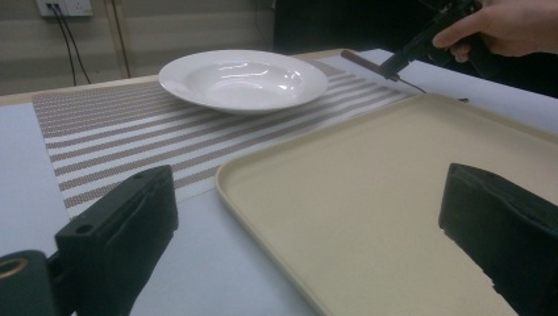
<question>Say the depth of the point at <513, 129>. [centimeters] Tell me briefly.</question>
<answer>The point at <513, 129> appears at a camera distance of 36.2 centimeters.</answer>
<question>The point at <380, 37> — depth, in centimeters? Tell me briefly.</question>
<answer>The camera sees the point at <380, 37> at a depth of 118.4 centimeters.</answer>
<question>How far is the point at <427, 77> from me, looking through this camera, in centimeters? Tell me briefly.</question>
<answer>Looking through the camera, the point at <427, 77> is about 53.8 centimeters away.</answer>
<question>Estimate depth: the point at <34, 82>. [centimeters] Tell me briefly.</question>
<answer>Relative to the camera, the point at <34, 82> sits at a depth of 113.8 centimeters.</answer>
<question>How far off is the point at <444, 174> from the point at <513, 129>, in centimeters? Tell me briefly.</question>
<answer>The point at <513, 129> and the point at <444, 174> are 17.5 centimeters apart.</answer>
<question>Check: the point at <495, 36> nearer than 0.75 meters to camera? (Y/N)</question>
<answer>Y</answer>
